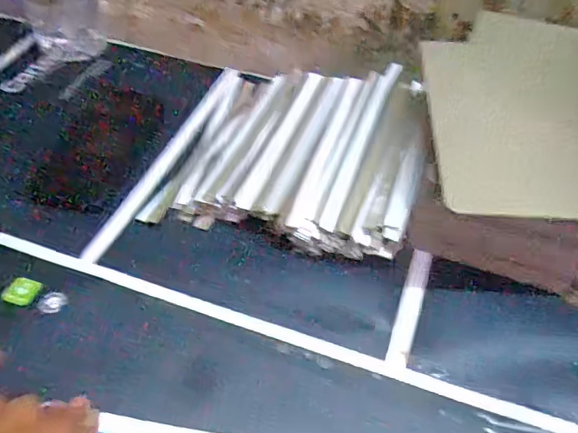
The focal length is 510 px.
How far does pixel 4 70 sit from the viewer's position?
2.083ft

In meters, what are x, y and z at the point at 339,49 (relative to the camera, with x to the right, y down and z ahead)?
(0.066, -0.218, 0.661)

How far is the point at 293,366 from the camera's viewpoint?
0.405 metres

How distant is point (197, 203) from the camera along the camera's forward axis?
491 mm

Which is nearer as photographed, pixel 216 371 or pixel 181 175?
pixel 216 371

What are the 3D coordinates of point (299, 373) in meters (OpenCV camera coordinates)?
(0.009, 0.124, 0.401)

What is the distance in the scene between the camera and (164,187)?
19.97 inches

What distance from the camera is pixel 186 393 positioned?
0.405 meters

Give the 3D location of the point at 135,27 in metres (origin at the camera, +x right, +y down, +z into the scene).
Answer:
(-0.217, -0.268, 0.720)

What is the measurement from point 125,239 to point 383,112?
28.6 cm

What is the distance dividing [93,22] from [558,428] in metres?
0.711

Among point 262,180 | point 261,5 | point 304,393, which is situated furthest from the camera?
point 261,5

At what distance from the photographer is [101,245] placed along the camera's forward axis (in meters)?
0.472

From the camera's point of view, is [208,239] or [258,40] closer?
[208,239]

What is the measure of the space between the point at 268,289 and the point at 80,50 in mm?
464

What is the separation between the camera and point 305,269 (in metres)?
0.466

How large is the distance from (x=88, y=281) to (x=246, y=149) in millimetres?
196

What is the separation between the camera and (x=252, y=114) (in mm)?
568

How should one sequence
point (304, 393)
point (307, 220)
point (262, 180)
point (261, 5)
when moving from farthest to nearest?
point (261, 5) > point (262, 180) > point (307, 220) > point (304, 393)

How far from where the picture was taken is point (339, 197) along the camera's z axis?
456 mm

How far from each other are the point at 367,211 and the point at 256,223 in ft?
0.355

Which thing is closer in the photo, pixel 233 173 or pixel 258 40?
pixel 233 173

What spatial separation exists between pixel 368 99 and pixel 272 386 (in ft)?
1.009
